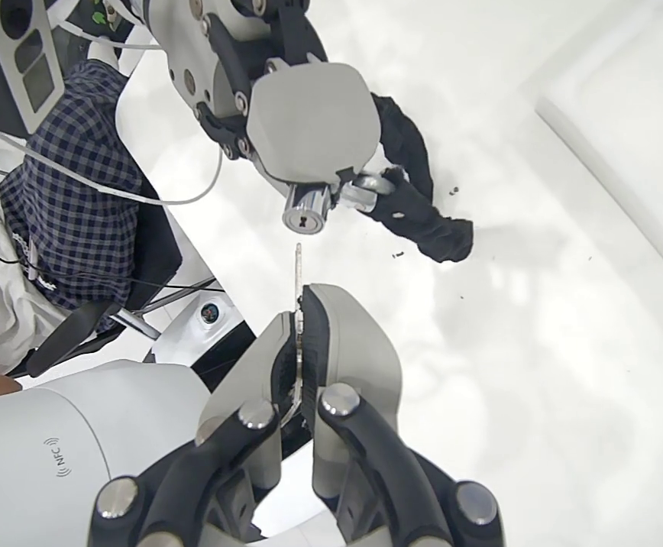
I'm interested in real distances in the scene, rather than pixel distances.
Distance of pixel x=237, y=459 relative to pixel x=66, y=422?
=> 14.1 in
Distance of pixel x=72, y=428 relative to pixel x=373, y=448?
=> 14.8 in
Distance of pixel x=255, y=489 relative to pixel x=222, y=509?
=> 0.5 in
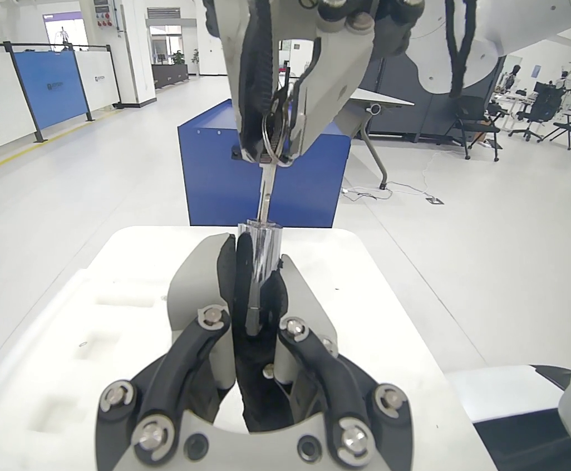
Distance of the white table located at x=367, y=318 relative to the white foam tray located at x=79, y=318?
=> 17.8 in
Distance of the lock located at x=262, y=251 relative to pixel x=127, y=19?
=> 248.8 in
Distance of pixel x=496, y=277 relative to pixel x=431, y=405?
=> 66.7 in
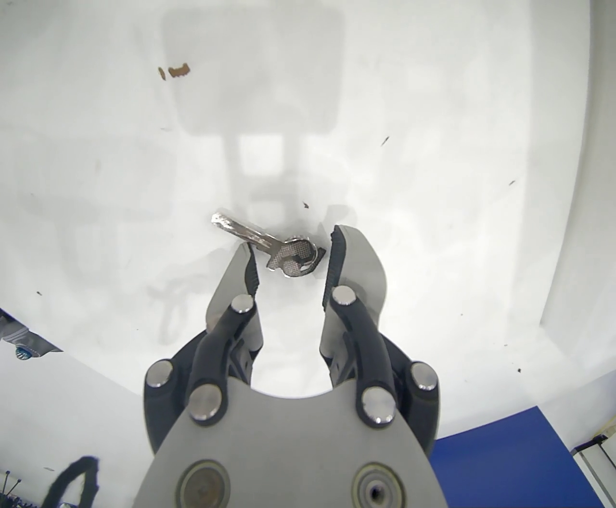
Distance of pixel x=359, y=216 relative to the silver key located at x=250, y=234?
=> 2.5 in
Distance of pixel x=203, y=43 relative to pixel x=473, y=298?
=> 9.4 in
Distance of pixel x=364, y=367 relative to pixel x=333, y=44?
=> 4.7 in
